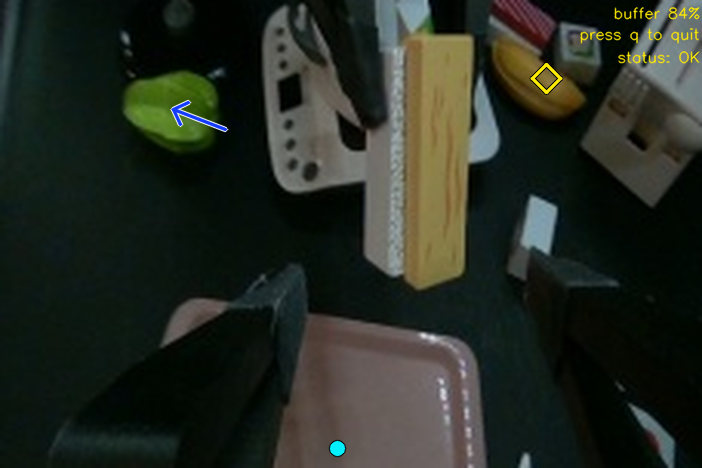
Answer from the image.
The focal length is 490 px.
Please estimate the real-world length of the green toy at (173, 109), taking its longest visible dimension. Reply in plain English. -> Lengthwise, the green toy at (173, 109) comes in at around 7.4 cm.
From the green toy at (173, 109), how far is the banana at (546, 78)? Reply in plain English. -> Measured in 3D, the distance from the green toy at (173, 109) to the banana at (546, 78) is 32.6 cm.
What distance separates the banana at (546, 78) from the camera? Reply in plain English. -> Measured from the camera, the banana at (546, 78) is 44.5 cm away.
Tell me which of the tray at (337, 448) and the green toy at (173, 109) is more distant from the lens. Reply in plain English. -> Depth comparison of the tray at (337, 448) and the green toy at (173, 109): the farther is the green toy.
